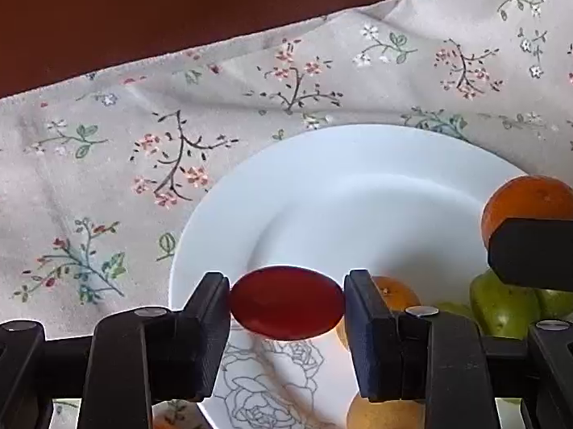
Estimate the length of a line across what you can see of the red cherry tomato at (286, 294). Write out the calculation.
Physical size ≈ 1.9 cm
Edges: (286, 266), (286, 340)
Size in pixels = 340 - 266 = 74 px
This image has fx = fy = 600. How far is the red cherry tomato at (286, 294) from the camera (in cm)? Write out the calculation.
Distance = focal length · physical size / size in pixels = 600 · 1.9 / 74 = 15.4 cm
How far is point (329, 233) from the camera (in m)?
0.276
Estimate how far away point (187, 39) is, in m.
0.346
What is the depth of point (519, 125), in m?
0.345
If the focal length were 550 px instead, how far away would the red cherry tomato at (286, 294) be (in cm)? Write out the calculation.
Distance = focal length · physical size / size in pixels = 550 · 1.9 / 74 = 14.1 cm
